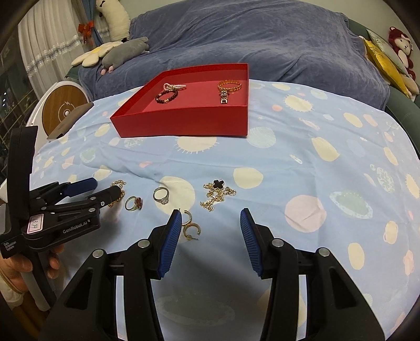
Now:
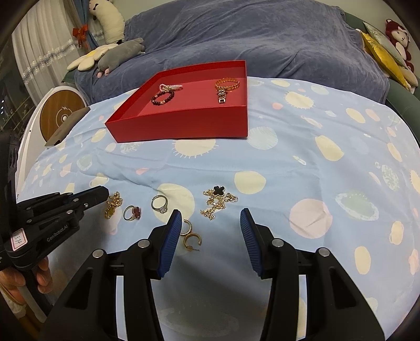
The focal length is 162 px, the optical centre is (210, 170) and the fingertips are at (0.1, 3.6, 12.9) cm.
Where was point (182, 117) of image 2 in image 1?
[185, 114]
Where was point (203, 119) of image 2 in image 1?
[206, 117]
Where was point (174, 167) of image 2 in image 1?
[176, 162]
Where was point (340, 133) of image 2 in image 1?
[337, 136]
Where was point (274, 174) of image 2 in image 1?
[272, 171]
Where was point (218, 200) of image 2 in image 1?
[217, 193]
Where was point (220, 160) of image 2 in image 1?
[221, 156]
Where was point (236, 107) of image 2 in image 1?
[237, 107]
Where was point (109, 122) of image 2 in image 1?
[114, 117]
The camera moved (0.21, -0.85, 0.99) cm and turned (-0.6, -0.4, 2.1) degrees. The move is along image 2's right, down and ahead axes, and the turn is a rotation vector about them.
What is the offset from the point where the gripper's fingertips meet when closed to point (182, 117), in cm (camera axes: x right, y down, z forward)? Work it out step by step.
Match in image 1: (185, 114)
Lens distortion: small
Without the rotation = (185, 114) rotated by (0.6, 0.4, -2.1) degrees = (184, 113)
Shift in y = 113 - 117 = -4 px, too small to triangulate
Depth ~ 20.6 cm
Right of the camera ~ -3.7 cm
Down from the camera ~ -7.1 cm
Offset = (right, down, depth) - fingertips = (-3.7, -7.1, 20.6) - (0.1, 3.6, 12.9) = (-3.8, -10.7, 7.7) cm
Between the fingers? no
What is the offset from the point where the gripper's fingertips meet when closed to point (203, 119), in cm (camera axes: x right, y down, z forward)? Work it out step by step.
Match in image 1: (206, 117)
Lens distortion: small
Without the rotation = (206, 117) rotated by (0.6, 0.4, -2.1) degrees = (205, 115)
Shift in y = 115 - 119 = -4 px, too small to triangulate
Depth ~ 20.4 cm
Right of the camera ~ -0.9 cm
Down from the camera ~ -6.6 cm
Offset = (right, down, depth) - fingertips = (-0.9, -6.6, 20.4) - (0.1, 3.6, 12.9) = (-1.0, -10.2, 7.5) cm
Between the fingers? no
